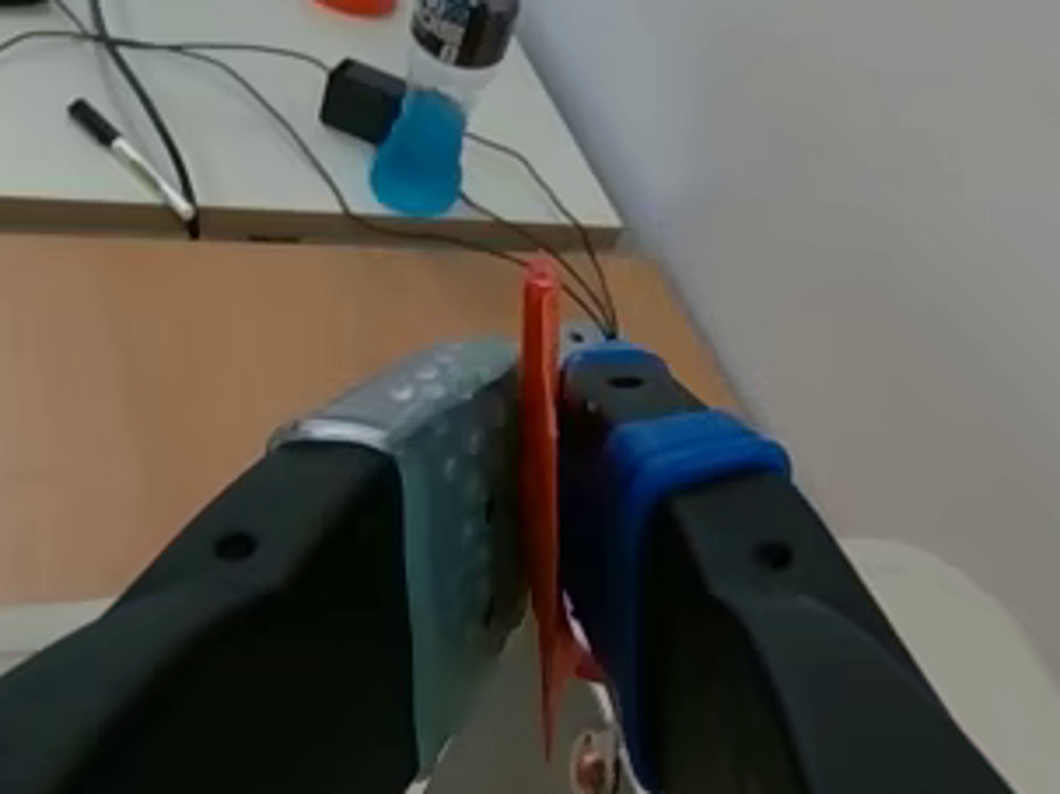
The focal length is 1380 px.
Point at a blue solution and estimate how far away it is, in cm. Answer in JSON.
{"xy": [421, 159], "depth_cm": 102.9}
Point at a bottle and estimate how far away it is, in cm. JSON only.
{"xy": [467, 5], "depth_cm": 93.2}
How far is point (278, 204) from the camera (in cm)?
98.3
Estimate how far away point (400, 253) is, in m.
1.01
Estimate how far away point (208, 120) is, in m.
1.02
